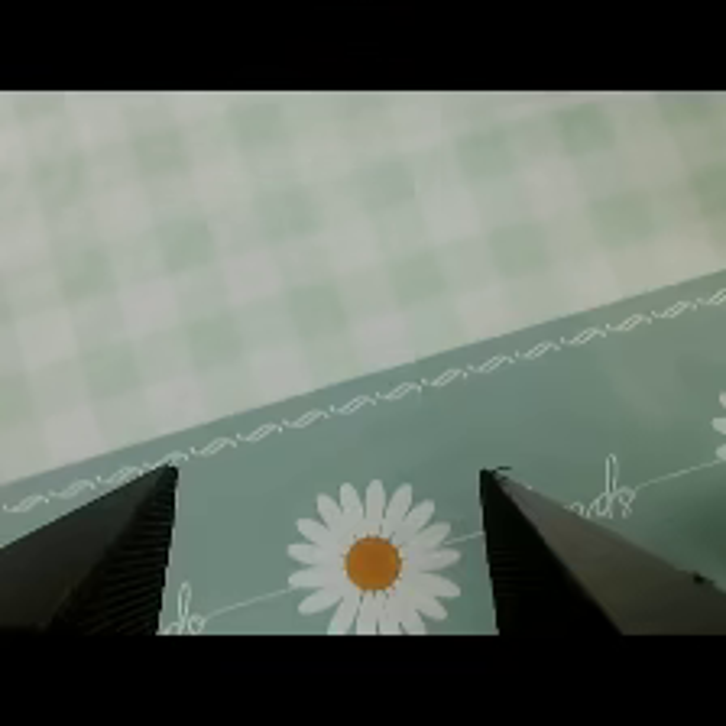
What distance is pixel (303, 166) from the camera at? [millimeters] approx. 586 millimeters
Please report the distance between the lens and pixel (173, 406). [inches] approx. 22.0 inches
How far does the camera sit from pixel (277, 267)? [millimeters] approx. 574 millimeters
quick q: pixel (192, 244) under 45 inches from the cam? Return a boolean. true
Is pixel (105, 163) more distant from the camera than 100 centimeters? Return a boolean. false
